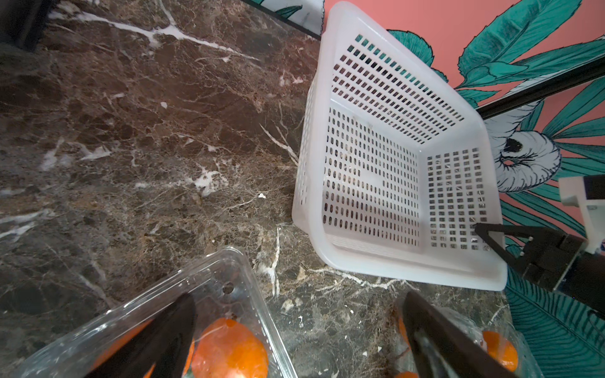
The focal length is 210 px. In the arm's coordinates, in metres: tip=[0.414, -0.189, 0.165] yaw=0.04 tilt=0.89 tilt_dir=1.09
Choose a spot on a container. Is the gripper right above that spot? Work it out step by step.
Container: pixel (219, 281)
Where the gripper would land: (222, 271)
Offset right in the picture: about -0.002 m
Offset up in the picture: about -0.008 m
Picture right, in the arm's axes = (cos(yaw), sin(yaw)) = (cos(0.04), sin(0.04)) = (0.999, 0.040)
Picture up, in the arm's axes = (-sin(yaw), cos(yaw)) = (-0.040, 0.999)
Move = offset right * picture right + offset up * picture up = -0.002 * (0.999, 0.040) + (-0.008) * (-0.040, 0.999) = (-0.002, -0.008) m
Target = tip + move = (0.414, -0.189) + (-0.002, -0.008) = (0.412, -0.197) m
Length of the move = sqrt((-0.002)^2 + (-0.008)^2) = 0.008 m
Lined up (within 0.02 m)? 0.008 < 0.02, so yes
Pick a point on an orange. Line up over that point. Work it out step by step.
Orange: pixel (230, 355)
Where the gripper would land: (222, 271)
Offset right in the picture: about -0.003 m
Offset up in the picture: about -0.049 m
Picture right, in the arm's axes = (cos(yaw), sin(yaw)) = (cos(0.04), sin(0.04)) = (0.999, 0.040)
Picture up, in the arm's axes = (-sin(yaw), cos(yaw)) = (-0.040, 0.999)
Move = offset right * picture right + offset up * picture up = -0.003 * (0.999, 0.040) + (-0.049) * (-0.040, 0.999) = (-0.001, -0.049) m
Target = tip + move = (0.414, -0.189) + (-0.001, -0.049) = (0.413, -0.238) m
Length of the move = sqrt((-0.001)^2 + (-0.049)^2) = 0.049 m
Lined up before moving (within 0.02 m)? 0.049 >= 0.02, so no
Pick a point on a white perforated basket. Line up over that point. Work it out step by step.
White perforated basket: pixel (395, 177)
Where the gripper would land: (222, 271)
Offset right in the picture: about 0.293 m
Offset up in the picture: about 0.135 m
Picture right, in the arm's axes = (cos(yaw), sin(yaw)) = (cos(0.04), sin(0.04)) = (0.999, 0.040)
Picture up, in the arm's axes = (-sin(yaw), cos(yaw)) = (-0.040, 0.999)
Move = offset right * picture right + offset up * picture up = 0.293 * (0.999, 0.040) + 0.135 * (-0.040, 0.999) = (0.287, 0.147) m
Target = tip + move = (0.414, -0.189) + (0.287, 0.147) = (0.701, -0.042) m
Length of the move = sqrt(0.287^2 + 0.147^2) = 0.322 m
Lined up before moving (within 0.02 m)? 0.322 >= 0.02, so no
